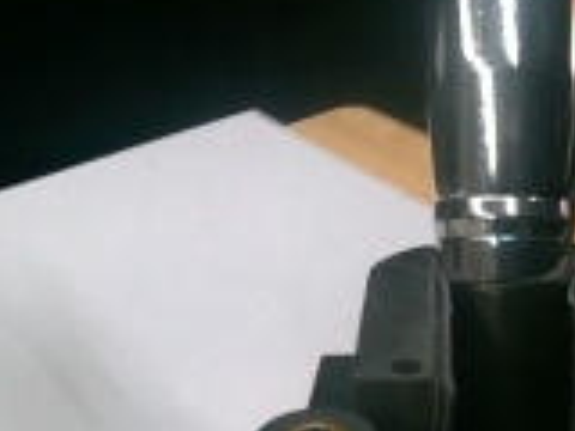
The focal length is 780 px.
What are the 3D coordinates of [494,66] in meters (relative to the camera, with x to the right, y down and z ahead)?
(0.023, -0.017, 0.087)

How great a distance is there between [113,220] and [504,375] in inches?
18.23

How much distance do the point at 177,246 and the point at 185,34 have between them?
0.81 m

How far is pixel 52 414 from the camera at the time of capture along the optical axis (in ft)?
1.23

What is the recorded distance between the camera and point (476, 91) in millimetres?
88

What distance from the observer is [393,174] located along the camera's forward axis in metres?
0.59

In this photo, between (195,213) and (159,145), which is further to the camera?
(159,145)

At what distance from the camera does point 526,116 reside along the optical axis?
87mm

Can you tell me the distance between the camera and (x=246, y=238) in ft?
1.62

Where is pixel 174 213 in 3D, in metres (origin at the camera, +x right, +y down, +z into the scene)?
(-0.070, -0.001, 0.529)

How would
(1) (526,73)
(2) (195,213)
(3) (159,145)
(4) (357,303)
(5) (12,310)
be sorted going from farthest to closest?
(3) (159,145), (2) (195,213), (5) (12,310), (4) (357,303), (1) (526,73)

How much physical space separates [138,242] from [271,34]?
904 mm

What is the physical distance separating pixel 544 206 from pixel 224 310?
35.2 centimetres

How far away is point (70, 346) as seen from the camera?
418 millimetres

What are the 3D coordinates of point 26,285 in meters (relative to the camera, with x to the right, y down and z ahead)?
(-0.143, 0.040, 0.473)

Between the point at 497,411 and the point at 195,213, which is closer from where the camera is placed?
the point at 497,411

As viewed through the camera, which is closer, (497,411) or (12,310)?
(497,411)

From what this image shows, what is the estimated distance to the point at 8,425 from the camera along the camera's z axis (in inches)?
14.69

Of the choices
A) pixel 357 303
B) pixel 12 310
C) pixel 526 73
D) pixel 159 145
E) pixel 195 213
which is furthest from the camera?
pixel 159 145

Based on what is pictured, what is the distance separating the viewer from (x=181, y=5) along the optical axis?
1.23 meters

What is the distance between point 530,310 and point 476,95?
26 millimetres

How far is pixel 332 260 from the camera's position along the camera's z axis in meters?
0.46

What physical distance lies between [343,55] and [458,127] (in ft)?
4.55
